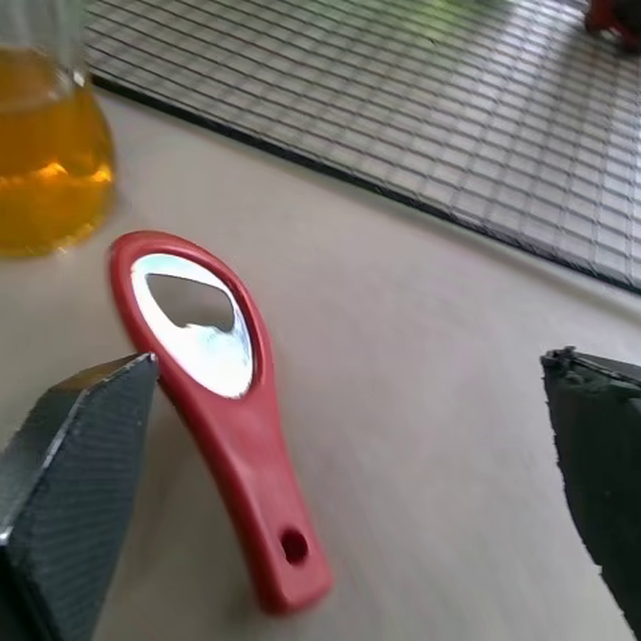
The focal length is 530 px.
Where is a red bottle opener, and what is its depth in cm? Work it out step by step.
Location: (215, 379)
Opposite edges: (149, 231), (325, 592)
Span in the image = sqrt((325 - 149)^2 + (592 - 231)^2) = 402 px
Physical span ≈ 9.8 cm
Distance = focal length * physical span / span in the image = 530 * 9.8 / 402 = 12.9 cm
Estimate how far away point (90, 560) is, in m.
0.069
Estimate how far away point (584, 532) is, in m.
0.084
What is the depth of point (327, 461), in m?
0.121
